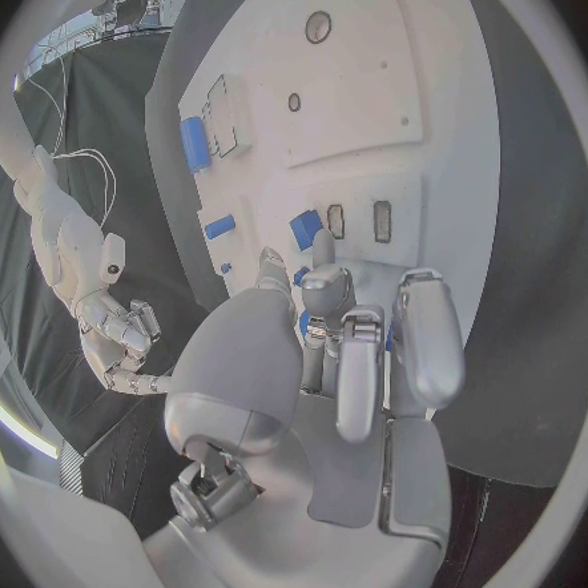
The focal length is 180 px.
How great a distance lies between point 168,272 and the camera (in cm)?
101.4

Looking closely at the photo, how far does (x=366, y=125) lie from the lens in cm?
9.2

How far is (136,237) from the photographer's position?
0.79 meters

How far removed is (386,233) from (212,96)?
221 millimetres

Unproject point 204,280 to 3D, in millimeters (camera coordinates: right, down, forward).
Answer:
(-263, -32, 488)

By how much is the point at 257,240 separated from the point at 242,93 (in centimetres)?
14.3

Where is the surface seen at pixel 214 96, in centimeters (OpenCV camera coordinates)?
(-9.0, -18.1, 14.6)

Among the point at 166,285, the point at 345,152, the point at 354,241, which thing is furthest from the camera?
the point at 166,285

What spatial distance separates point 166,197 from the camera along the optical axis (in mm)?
458

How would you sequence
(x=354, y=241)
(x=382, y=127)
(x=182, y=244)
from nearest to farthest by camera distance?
1. (x=382, y=127)
2. (x=354, y=241)
3. (x=182, y=244)

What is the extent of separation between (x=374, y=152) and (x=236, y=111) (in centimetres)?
14.3

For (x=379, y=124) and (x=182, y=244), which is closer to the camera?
(x=379, y=124)

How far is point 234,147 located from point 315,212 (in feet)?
0.34

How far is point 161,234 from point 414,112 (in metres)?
1.24

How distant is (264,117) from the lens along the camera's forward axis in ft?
0.46

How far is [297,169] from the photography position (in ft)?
0.48

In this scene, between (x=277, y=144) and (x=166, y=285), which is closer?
(x=277, y=144)

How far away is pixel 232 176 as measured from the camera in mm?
209

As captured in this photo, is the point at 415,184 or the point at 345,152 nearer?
the point at 415,184

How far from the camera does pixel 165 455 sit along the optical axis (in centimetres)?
59.0

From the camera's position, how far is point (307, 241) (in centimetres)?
13.5

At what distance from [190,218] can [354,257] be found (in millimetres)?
397

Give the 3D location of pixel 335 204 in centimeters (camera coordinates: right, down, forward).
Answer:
(3.3, -5.7, 13.4)
